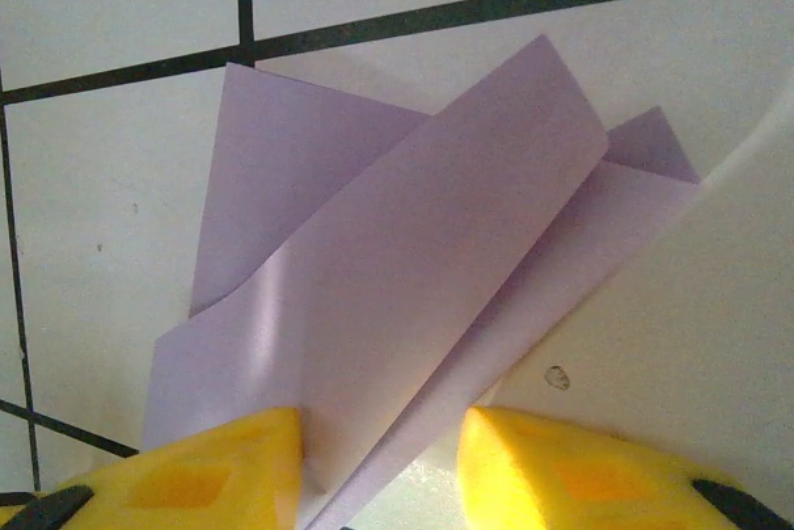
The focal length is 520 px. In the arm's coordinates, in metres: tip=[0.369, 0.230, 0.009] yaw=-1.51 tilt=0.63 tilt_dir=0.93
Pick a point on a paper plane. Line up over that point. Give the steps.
Paper plane: at (401, 276)
Going straight down, the gripper lands at: (389, 428)
Error right in the image ≈ 0.004 m
Error up in the image ≈ 0.029 m
Image right, in the arm's axes = (cos(yaw), sin(yaw)) = (cos(-1.51), sin(-1.51)) = (0.061, -0.998)
Image up, in the arm's axes = (-sin(yaw), cos(yaw)) = (0.998, 0.061)
Move = error right × image right + error up × image up = 0.004 × (0.061, -0.998) + 0.029 × (0.998, 0.061) = (0.029, -0.002) m
Goal = tip + move = (0.369, 0.230) + (0.029, -0.002) = (0.398, 0.228) m
Length of the move = √(0.029² + (-0.002)²) = 0.029 m
Already lined up (within 0.02 m)? 0.029 ≥ 0.02, so no
